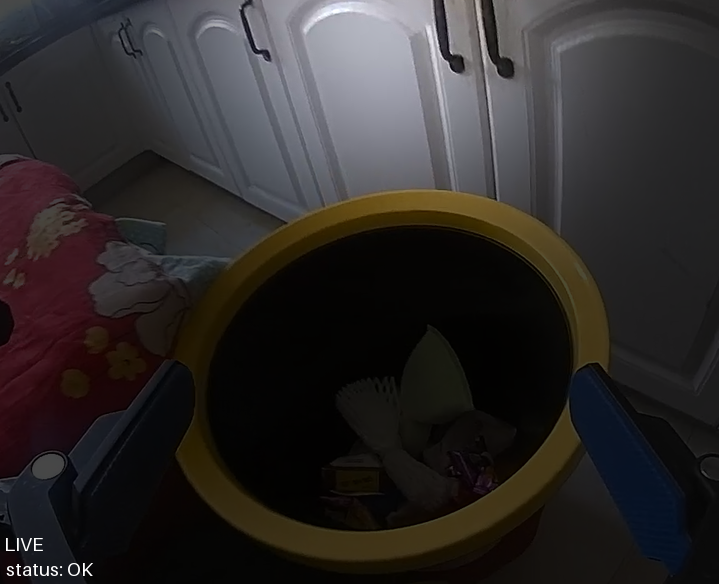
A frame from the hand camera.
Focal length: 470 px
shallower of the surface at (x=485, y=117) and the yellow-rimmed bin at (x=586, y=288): the yellow-rimmed bin at (x=586, y=288)
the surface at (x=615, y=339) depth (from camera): 569 mm
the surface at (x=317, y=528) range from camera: 202 mm
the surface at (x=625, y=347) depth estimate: 566 mm
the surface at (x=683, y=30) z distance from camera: 267 mm
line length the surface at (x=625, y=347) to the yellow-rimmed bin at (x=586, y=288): 397 mm
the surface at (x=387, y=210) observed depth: 361 mm
